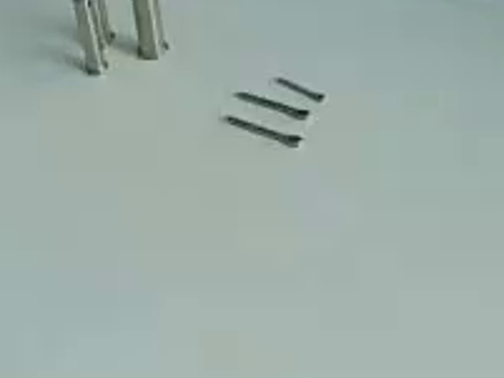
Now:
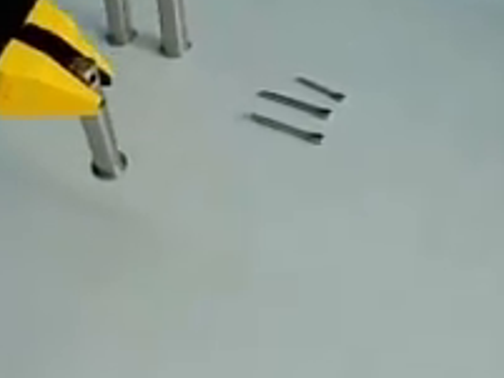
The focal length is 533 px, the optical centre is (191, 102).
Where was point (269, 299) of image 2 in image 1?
[245, 305]
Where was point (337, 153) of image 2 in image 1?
[318, 156]
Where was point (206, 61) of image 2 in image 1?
[184, 63]
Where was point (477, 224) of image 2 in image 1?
[462, 225]
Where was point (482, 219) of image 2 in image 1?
[467, 220]
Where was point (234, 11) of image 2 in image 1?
[217, 12]
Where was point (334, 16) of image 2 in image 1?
[318, 15]
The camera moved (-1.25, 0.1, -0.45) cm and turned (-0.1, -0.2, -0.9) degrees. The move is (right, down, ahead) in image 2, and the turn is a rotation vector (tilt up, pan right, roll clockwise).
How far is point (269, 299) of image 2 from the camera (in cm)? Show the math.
Same point in image 1: (245, 305)
Lens distortion: too large to triangulate
Depth ≈ 24.3 cm
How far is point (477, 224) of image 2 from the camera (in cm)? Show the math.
Same point in image 1: (462, 225)
Lens distortion: too large to triangulate
Depth ≈ 26.2 cm
